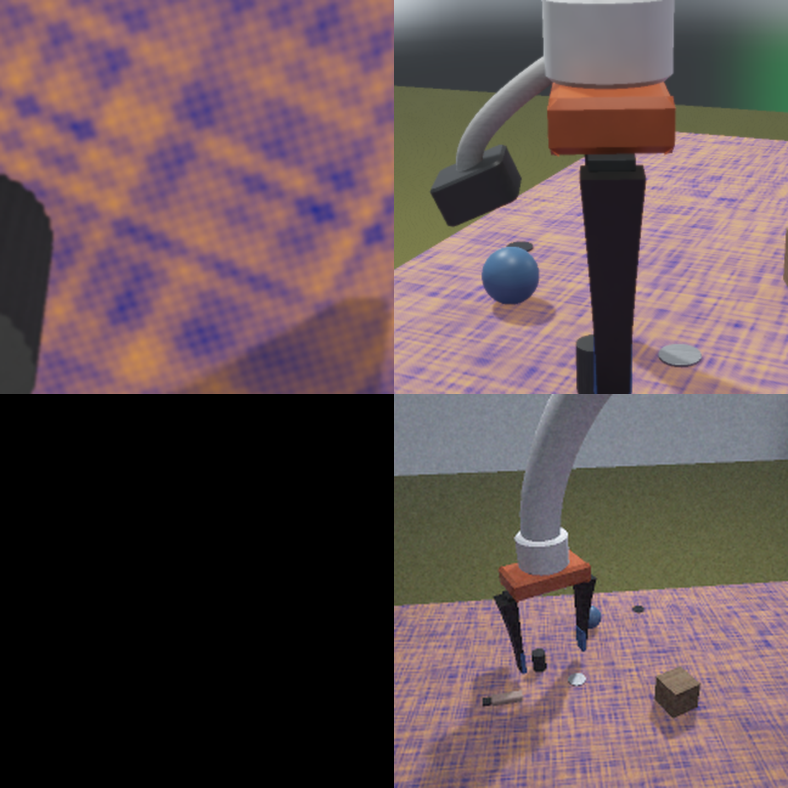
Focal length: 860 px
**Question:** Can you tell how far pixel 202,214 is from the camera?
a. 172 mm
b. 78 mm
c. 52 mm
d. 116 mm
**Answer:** d

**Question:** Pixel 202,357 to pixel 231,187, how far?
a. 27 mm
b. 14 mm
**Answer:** a

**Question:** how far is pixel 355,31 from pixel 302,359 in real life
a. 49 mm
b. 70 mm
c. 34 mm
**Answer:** a

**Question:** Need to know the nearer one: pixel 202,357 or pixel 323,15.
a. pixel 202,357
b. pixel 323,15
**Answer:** b

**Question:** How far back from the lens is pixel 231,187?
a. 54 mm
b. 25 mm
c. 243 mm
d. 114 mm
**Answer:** d

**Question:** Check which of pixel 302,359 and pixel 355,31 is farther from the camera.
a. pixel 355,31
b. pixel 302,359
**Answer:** b

